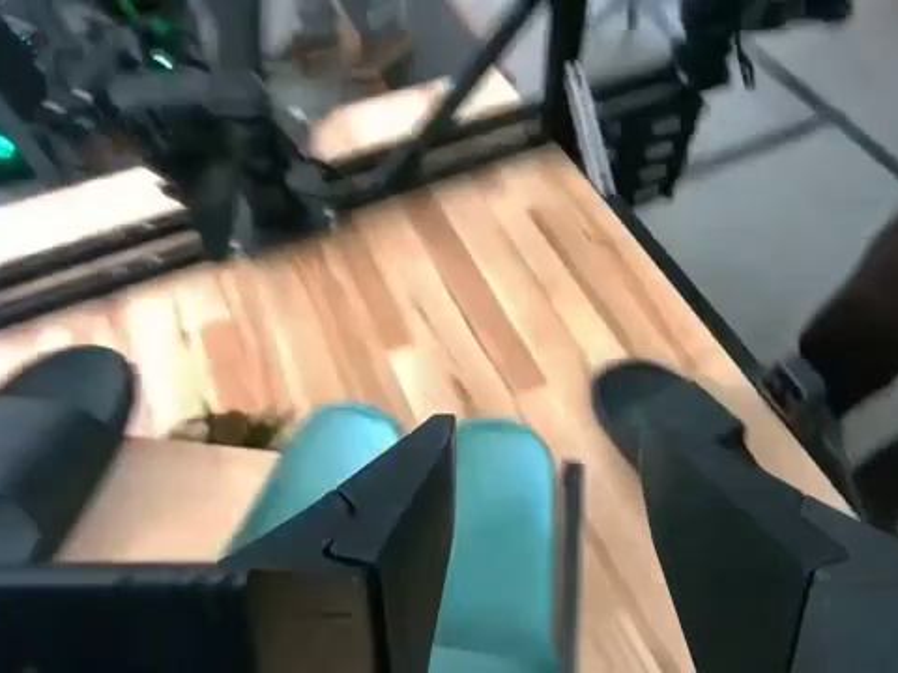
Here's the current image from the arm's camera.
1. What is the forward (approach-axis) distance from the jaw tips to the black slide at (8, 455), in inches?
Something like 7.9in.
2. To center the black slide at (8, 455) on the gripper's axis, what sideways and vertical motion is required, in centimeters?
The gripper should go 29.5cm left and 12.2cm down.
